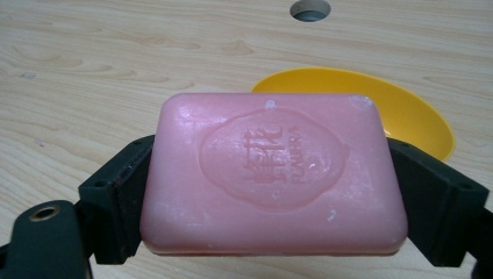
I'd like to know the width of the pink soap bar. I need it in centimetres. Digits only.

4.7

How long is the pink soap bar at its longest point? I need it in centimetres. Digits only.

7.0

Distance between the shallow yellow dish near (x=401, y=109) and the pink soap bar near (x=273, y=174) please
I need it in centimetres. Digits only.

14.4

